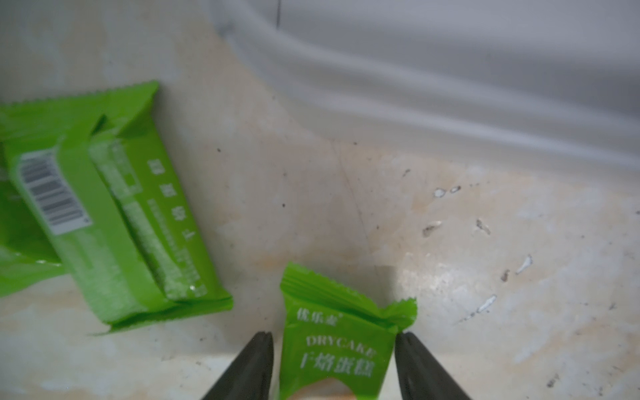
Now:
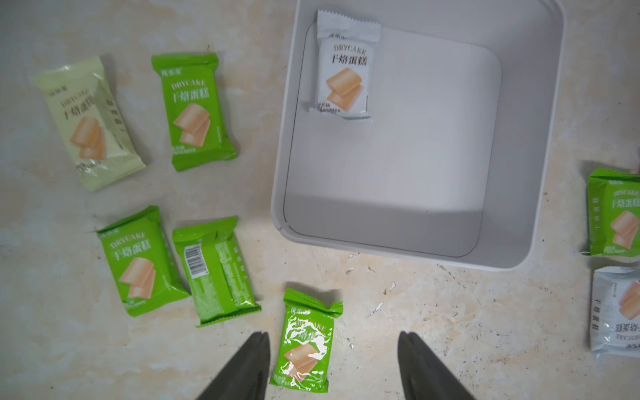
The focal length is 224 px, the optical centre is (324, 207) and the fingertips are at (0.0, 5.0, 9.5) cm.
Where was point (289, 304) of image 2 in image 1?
[293, 299]
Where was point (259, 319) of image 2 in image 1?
[235, 318]
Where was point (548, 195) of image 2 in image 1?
out of view
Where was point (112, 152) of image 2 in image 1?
out of view
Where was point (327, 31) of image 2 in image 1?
out of view
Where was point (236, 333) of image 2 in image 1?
[191, 341]
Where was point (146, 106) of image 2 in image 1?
out of view
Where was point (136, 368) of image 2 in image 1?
[16, 387]
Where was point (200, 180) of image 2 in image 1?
out of view
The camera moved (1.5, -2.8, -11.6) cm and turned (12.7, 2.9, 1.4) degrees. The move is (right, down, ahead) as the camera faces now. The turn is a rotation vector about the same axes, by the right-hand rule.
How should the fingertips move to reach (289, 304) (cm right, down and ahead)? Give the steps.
Match in image 1: (293, 299)
Lens distortion: small
With the camera's turn undone = (293, 299) rotated by (-12.7, -2.9, -1.4) degrees = (280, 366)
Shift in y = 366 - 304 = 62 px
Pixels from centre = 366 - 207 = 159 px
Depth = (focal length × move down - pixels from centre × move ahead) / shift = (224 × (-2.8) - 159 × (-11.6)) / 62 = (-627.2 - (-1844.4)) / 62 = 1217.2 / 62 = 19.6 cm
Right of the camera ≈ -3.1 cm
Down from the camera ≈ 7.9 cm
Offset = (right, down, depth) - fingertips = (-3.1, 7.9, 19.6) - (0.0, 5.0, 9.5) = (-3.1, 2.9, 10.1) cm
Would the fingertips close on that exact spot? no
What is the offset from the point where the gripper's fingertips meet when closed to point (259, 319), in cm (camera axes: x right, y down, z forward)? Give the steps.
Match in image 1: (235, 318)
Lens distortion: small
With the camera's turn undone = (235, 318) rotated by (-12.7, -2.9, -1.4) degrees = (210, 396)
Shift in y = 396 - 319 = 77 px
Pixels from centre = 396 - 207 = 189 px
Depth = (focal length × move down - pixels from centre × move ahead) / shift = (224 × (-2.8) - 189 × (-11.6)) / 77 = (-627.2 - (-2192.4)) / 77 = 1565.2 / 77 = 20.3 cm
Right of the camera ≈ -5.9 cm
Down from the camera ≈ 9.5 cm
Offset = (right, down, depth) - fingertips = (-5.9, 9.5, 20.3) - (0.0, 5.0, 9.5) = (-5.9, 4.5, 10.8) cm
Would the fingertips close on that exact spot? no
